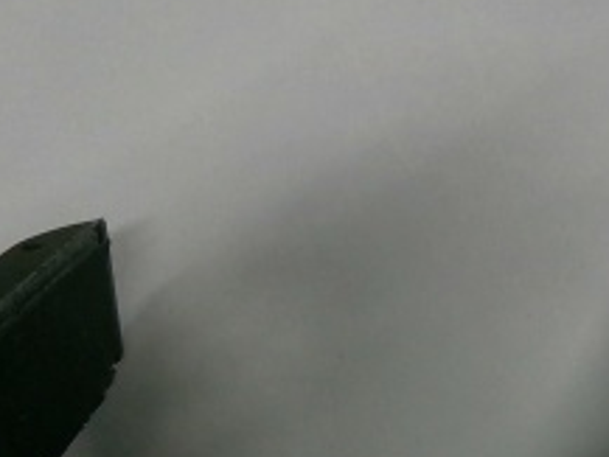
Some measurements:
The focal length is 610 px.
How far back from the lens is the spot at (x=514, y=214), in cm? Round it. Approximately 11 centimeters
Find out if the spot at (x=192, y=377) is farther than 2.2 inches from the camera Yes
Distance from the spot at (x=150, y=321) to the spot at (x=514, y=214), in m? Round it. Approximately 0.07 meters
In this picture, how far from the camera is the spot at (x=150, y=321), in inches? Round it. Approximately 4 inches
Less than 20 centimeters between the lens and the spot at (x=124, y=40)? Yes
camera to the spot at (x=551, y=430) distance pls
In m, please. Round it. Approximately 0.10 meters
